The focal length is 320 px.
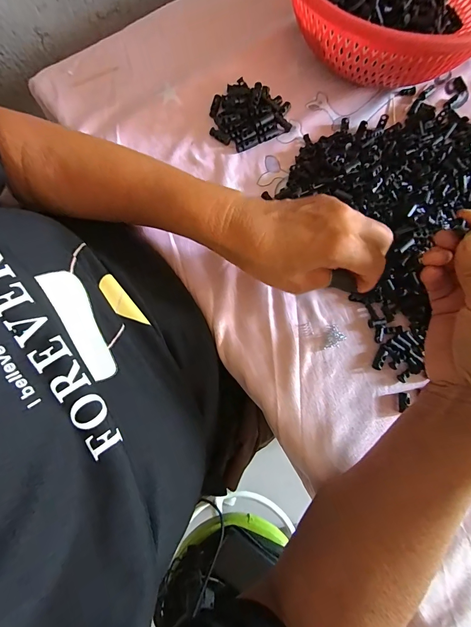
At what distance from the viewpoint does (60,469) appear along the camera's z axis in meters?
0.166

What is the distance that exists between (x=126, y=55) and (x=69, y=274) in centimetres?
33.8

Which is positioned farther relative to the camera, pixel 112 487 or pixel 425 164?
pixel 425 164

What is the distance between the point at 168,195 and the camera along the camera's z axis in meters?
0.240

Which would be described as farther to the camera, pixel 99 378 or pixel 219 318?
pixel 219 318

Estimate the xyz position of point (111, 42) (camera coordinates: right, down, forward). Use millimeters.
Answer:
(-155, -338, 398)

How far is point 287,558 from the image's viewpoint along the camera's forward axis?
257 mm

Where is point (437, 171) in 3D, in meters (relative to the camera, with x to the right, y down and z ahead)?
(0.210, -0.148, 0.332)

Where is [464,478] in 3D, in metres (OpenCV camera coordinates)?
(0.146, 0.106, 0.204)

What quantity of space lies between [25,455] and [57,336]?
6.4 cm

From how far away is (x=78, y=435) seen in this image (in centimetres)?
18.0

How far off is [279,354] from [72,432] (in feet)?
0.598

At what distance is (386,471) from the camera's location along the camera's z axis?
23.6 cm

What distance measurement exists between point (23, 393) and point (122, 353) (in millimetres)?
66

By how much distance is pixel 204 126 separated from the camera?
0.365 metres

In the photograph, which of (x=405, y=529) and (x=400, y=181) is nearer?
(x=405, y=529)

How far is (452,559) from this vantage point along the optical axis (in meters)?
0.259

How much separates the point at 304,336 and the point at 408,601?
19.8cm

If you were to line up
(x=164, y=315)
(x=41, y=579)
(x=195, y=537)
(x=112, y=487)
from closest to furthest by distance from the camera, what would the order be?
(x=41, y=579) < (x=112, y=487) < (x=164, y=315) < (x=195, y=537)

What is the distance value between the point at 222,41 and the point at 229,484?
1.743ft

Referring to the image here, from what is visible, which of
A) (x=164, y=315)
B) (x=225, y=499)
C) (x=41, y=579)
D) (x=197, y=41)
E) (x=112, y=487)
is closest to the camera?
(x=41, y=579)

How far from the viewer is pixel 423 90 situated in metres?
0.372

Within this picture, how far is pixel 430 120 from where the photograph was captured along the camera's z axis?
358mm
